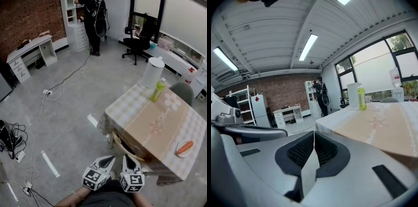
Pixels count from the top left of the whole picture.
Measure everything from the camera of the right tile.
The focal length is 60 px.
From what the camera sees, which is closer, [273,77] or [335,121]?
[335,121]

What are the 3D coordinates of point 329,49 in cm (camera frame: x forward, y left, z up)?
(210.2, -65.8, 235.3)

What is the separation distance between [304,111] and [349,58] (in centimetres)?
342.9

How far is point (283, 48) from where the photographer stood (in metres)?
1.564

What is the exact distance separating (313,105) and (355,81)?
2244 mm

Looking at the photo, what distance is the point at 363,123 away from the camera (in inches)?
9.65

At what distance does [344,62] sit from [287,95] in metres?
3.301

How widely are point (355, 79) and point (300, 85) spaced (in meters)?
2.721

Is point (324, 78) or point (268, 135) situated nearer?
point (268, 135)

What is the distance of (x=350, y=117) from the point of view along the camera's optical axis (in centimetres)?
35.8

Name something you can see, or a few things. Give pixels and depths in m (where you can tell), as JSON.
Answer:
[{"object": "table", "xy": [379, 125]}, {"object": "bottle", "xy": [361, 97], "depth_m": 0.405}]

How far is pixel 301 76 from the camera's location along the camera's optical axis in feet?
10.567

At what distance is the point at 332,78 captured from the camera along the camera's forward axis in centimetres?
301.9

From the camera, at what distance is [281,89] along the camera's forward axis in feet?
9.098

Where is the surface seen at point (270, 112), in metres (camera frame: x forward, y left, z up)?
(2.460, 2.025, -0.427)

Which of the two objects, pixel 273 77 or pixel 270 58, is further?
pixel 273 77

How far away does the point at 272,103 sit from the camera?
8.489ft

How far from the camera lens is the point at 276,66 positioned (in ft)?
7.972
